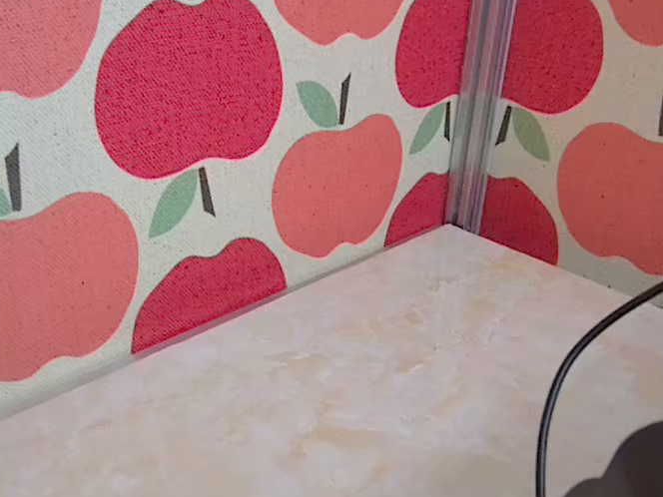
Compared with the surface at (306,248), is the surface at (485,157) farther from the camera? Yes.
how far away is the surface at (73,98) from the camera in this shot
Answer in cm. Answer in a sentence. It's about 50.1 cm away.
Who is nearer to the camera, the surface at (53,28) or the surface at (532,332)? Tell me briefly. The surface at (53,28).
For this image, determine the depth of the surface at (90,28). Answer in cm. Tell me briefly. Somewhere near 49.9 cm.
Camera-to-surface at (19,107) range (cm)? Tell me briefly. Somewhere near 47.4 cm.
